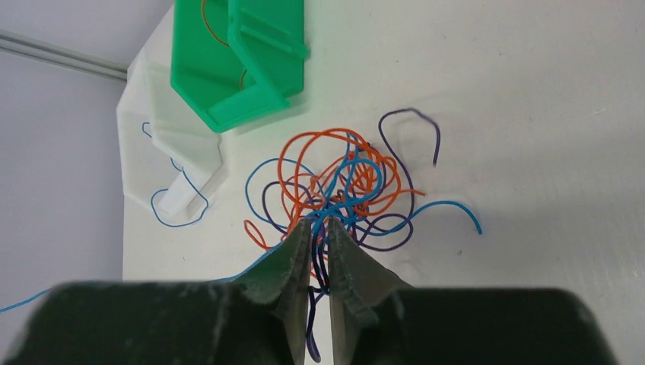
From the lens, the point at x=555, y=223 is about 0.16 metres away.
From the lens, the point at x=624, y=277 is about 0.14 metres away.
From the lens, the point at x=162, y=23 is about 0.59 metres away.
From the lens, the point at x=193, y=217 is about 0.44 metres away.
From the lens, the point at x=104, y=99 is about 0.73 metres away.
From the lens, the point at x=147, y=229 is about 0.56 metres away.
